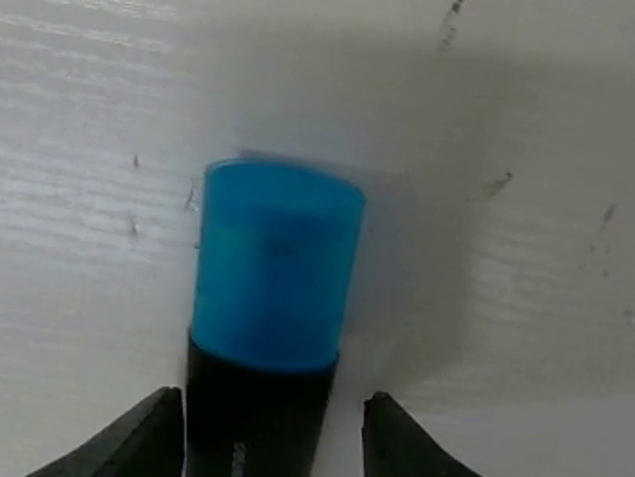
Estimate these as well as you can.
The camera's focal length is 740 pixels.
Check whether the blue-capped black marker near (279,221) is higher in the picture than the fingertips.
yes
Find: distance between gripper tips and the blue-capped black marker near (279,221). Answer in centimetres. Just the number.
5
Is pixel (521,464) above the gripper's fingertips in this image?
no
